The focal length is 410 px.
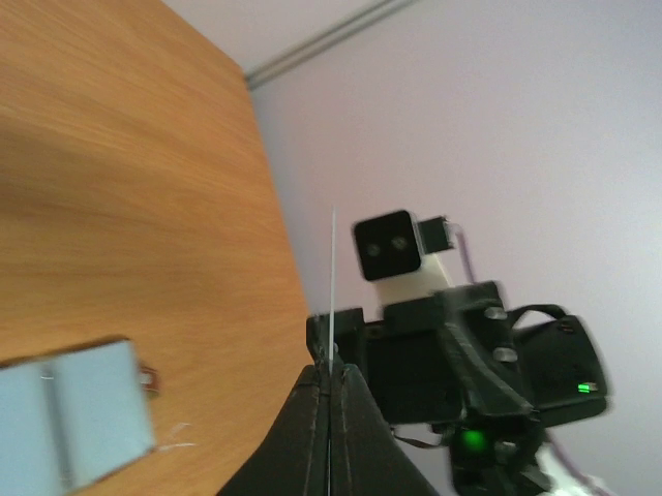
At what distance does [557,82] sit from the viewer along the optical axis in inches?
26.20

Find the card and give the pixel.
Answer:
[333,279]

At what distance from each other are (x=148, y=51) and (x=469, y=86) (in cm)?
52.8

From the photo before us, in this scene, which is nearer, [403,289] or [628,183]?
[403,289]

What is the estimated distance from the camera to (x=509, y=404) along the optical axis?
181mm

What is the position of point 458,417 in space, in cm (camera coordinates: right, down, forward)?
(6.5, 8.6, 20.1)

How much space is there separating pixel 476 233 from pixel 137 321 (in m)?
0.544

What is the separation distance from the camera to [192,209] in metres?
0.531

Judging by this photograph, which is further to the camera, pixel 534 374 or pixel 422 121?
pixel 422 121

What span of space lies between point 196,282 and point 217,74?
0.434 meters

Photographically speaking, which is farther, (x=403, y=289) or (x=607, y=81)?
(x=607, y=81)

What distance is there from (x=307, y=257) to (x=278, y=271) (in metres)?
0.121

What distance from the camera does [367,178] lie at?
2.541 feet

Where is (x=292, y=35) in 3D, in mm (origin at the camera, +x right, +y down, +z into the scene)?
(-71, -419, 806)

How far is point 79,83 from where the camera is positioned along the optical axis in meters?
0.426

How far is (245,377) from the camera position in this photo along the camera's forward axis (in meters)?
0.512

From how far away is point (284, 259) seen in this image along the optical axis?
725 mm

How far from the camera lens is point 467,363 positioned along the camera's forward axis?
0.168 meters
